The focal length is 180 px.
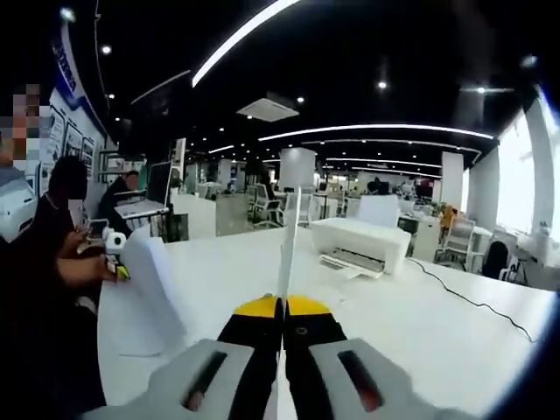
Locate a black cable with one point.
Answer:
[462,297]

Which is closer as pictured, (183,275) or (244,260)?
(183,275)

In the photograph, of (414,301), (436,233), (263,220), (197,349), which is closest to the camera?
(197,349)

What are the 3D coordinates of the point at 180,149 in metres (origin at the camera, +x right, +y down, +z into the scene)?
(-2.029, -1.281, 3.180)

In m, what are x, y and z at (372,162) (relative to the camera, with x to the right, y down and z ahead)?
(2.884, -1.582, 5.160)

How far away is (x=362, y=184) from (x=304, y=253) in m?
4.95

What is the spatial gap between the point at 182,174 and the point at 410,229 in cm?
437.6

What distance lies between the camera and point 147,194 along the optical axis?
0.96 m

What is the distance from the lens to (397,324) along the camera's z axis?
331 millimetres

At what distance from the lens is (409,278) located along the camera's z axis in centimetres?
56.6

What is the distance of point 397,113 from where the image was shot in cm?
282.0

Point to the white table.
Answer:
(420, 332)

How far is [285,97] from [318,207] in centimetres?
238.2

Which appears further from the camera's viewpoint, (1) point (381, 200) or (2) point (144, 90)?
(2) point (144, 90)

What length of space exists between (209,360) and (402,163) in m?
6.34

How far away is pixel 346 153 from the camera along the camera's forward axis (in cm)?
534.4

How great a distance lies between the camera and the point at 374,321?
358 mm

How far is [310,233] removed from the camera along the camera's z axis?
3.922 ft

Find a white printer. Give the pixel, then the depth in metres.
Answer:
[359,245], 0.705 metres

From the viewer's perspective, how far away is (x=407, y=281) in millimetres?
547
